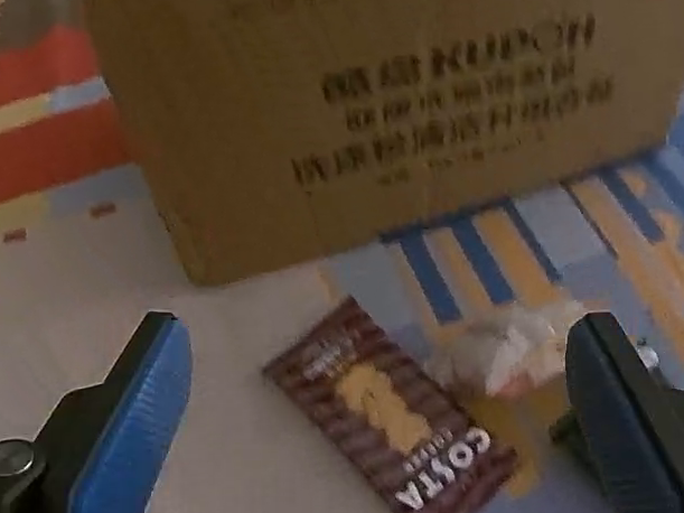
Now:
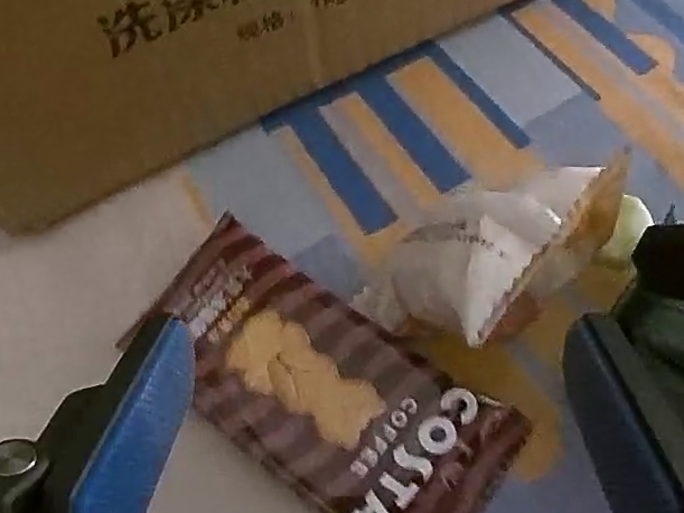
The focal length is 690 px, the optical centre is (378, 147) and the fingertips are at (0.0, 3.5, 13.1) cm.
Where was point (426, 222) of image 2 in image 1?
[478, 322]
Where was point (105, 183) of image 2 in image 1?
[271, 262]
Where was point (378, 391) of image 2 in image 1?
[429, 422]
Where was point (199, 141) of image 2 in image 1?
[339, 245]
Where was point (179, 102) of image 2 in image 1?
[331, 219]
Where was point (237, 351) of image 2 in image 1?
[344, 384]
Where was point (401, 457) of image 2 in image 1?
[435, 465]
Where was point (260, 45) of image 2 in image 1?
[390, 190]
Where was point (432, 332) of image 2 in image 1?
[469, 391]
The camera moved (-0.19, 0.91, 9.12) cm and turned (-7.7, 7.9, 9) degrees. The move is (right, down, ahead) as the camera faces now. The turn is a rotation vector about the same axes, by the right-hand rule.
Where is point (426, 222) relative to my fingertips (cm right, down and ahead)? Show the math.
Match in image 1: (478, 322)
Lens distortion: too large to triangulate
Depth ≈ 15.2 cm
Right of the camera = (x - centre x) × depth / focal length = (426 - 378) × 15.2 / 690 = 1.1 cm
Down from the camera = (y - centre y) × depth / focal length = (222 - 147) × 15.2 / 690 = 1.7 cm
Offset = (right, down, depth) - fingertips = (1.1, 1.7, 15.2) - (0.0, 3.5, 13.1) = (1.1, -1.8, 2.1) cm
Between the fingers? no
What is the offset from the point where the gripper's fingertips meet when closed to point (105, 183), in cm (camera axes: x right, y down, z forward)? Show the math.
Match in image 1: (271, 262)
Lens distortion: too large to triangulate
Depth ≈ 18.1 cm
Right of the camera ≈ -7.6 cm
Down from the camera ≈ 1.0 cm
Offset = (right, down, depth) - fingertips = (-7.6, 1.0, 18.1) - (0.0, 3.5, 13.1) = (-7.6, -2.5, 5.0) cm
Between the fingers? no
